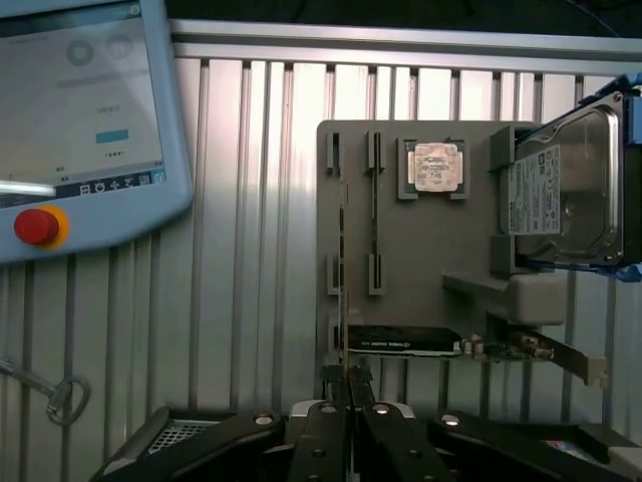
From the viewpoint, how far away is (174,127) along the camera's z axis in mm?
339

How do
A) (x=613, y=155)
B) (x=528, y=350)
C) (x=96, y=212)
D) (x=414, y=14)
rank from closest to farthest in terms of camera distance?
1. (x=613, y=155)
2. (x=528, y=350)
3. (x=96, y=212)
4. (x=414, y=14)

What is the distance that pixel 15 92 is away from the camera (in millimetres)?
343

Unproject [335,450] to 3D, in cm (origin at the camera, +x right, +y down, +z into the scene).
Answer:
(0.3, 4.5, 8.6)

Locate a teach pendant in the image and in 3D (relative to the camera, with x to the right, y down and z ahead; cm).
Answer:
[81, 121], at (-20.8, -10.9, 34.2)

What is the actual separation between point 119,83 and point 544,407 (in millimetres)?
491

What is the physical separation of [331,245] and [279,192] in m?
0.070

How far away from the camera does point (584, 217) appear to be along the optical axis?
24.7cm

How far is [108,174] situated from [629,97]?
0.375 m

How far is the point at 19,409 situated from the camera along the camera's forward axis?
36.9 cm

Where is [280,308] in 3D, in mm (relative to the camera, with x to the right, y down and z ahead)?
(-37, 59, 371)

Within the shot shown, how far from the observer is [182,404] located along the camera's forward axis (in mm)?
370

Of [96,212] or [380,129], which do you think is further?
[380,129]

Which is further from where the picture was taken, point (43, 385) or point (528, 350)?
point (43, 385)

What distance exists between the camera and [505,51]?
14.94 inches

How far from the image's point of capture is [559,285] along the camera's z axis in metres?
0.230

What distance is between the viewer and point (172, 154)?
0.338 m

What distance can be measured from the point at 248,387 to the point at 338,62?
1.049 feet
